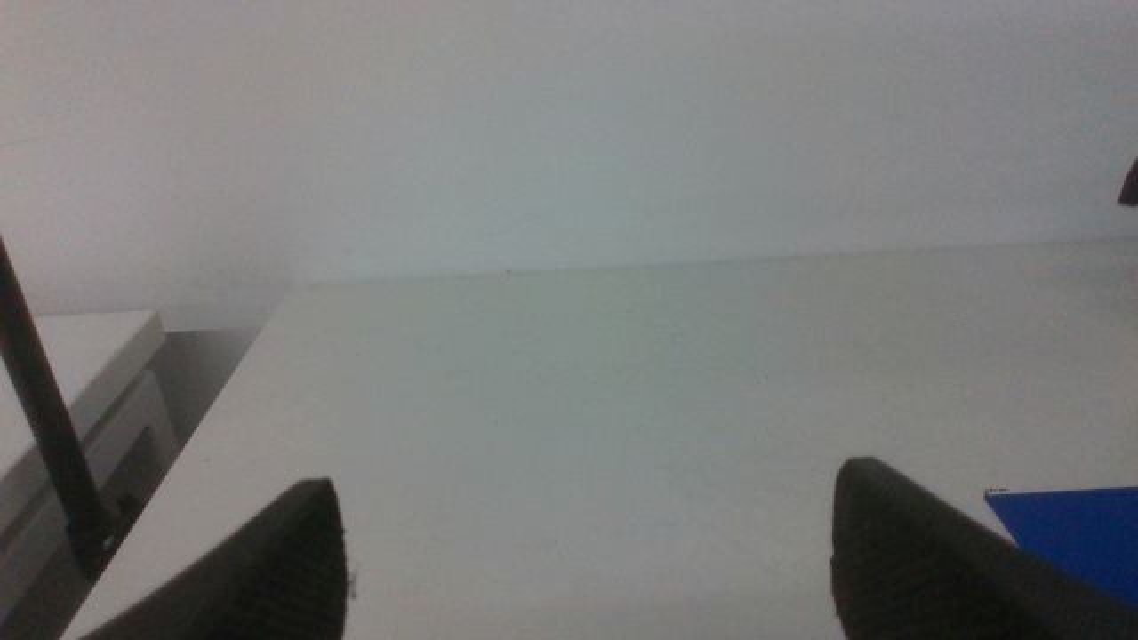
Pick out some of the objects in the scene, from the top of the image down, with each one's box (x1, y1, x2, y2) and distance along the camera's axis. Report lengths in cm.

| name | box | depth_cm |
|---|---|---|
| black metal pole | [0, 238, 117, 578] | 44.4 |
| white cabinet | [0, 313, 180, 620] | 55.4 |
| blue flat board | [985, 487, 1138, 606] | 34.4 |

